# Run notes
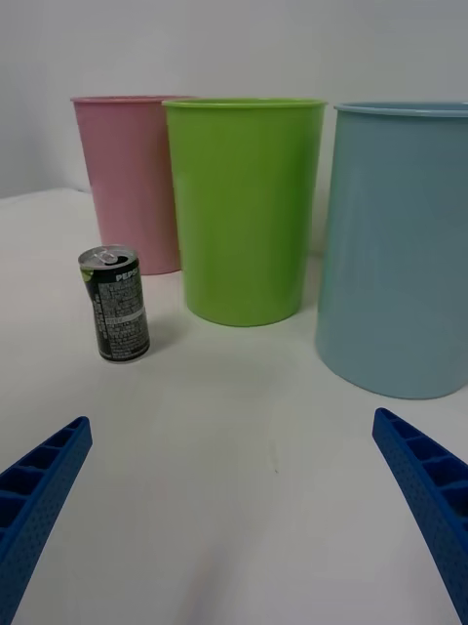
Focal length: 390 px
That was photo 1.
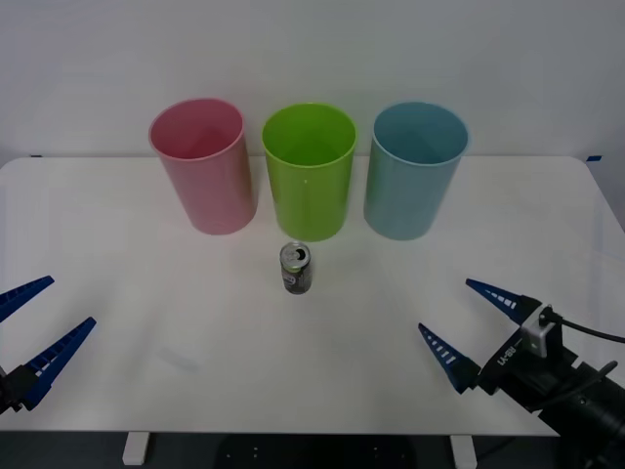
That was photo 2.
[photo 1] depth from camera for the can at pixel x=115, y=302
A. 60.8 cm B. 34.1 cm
B.
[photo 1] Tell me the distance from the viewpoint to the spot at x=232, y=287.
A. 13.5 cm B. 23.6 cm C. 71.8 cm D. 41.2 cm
D.
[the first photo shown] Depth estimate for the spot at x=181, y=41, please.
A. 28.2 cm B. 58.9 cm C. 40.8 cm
B.
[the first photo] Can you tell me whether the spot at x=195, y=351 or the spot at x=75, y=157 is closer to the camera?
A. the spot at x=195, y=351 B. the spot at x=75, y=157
A.
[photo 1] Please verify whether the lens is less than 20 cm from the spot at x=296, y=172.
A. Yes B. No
B.
